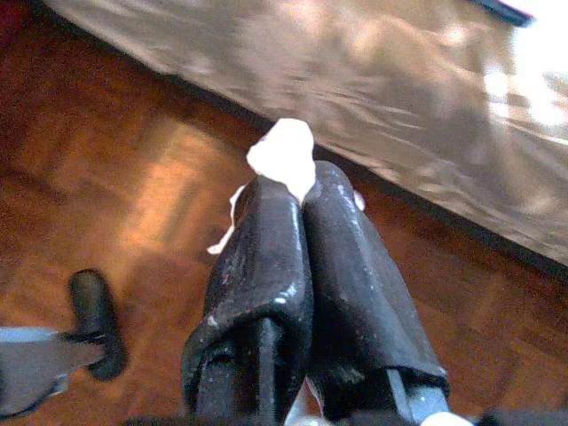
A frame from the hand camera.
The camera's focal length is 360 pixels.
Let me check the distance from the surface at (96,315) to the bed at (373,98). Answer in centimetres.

Somewhere around 56.2 centimetres.

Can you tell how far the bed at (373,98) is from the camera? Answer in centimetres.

About 32.0 centimetres from the camera.

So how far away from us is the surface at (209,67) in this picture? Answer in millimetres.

About 400 millimetres.

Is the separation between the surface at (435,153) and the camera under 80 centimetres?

yes

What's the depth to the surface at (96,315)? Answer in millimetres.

I'd estimate 604 millimetres.

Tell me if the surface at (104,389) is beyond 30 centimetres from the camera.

yes

